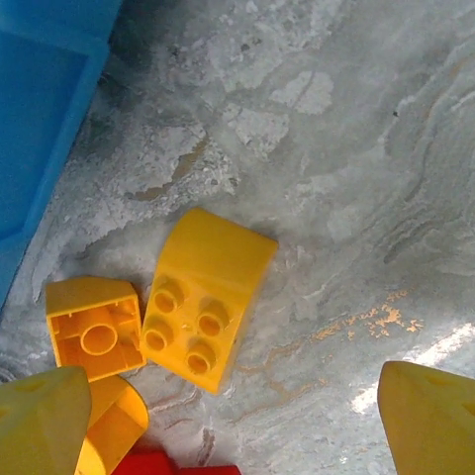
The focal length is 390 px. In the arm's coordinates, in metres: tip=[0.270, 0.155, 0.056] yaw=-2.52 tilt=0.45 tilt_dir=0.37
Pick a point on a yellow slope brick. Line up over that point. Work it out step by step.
Yellow slope brick: pixel (205, 297)
Where the gripper would land: (287, 304)
Gap right in the image ≈ -0.021 m
Gap up in the image ≈ 0.007 m
Image right, in the arm's axes = (cos(yaw), sin(yaw)) = (cos(-2.52), sin(-2.52)) = (-0.813, -0.582)
Image up, in the arm's axes = (-sin(yaw), cos(yaw)) = (0.582, -0.813)
Move = gap right × image right + gap up × image up = -0.021 × (-0.813, -0.582) + 0.007 × (0.582, -0.813) = (0.021, 0.007) m
Goal = tip + move = (0.270, 0.155) + (0.021, 0.007) = (0.291, 0.162) m
Length of the move = √(0.021² + 0.007²) = 0.022 m
Already lined up (within 0.02 m)? 0.022 ≥ 0.02, so no
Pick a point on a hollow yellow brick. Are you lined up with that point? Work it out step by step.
Hollow yellow brick: pixel (94, 327)
Where the gripper would land: (287, 304)
Gap right in the image ≈ -0.070 m
Gap up in the image ≈ -0.015 m
Image right, in the arm's axes = (cos(yaw), sin(yaw)) = (cos(-2.52), sin(-2.52)) = (-0.813, -0.582)
Image up, in the arm's axes = (-sin(yaw), cos(yaw)) = (0.582, -0.813)
Move = gap right × image right + gap up × image up = -0.070 × (-0.813, -0.582) + (-0.015) × (0.582, -0.813) = (0.048, 0.053) m
Goal = tip + move = (0.270, 0.155) + (0.048, 0.053) = (0.318, 0.208) m
Length of the move = √(0.048² + 0.053²) = 0.072 m
Lined up (within 0.02 m)? 0.072 ≥ 0.02, so no
